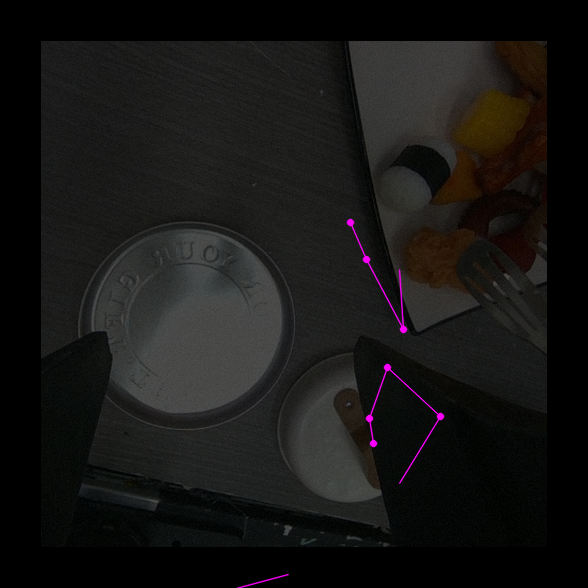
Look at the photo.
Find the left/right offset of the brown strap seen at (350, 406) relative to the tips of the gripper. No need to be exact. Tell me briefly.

Probably 0.08 m to the right.

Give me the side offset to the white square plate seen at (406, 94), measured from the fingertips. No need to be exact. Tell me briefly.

I'd say 0.11 m to the right.

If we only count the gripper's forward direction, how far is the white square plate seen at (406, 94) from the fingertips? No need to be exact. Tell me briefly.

Around 0.18 m forward.

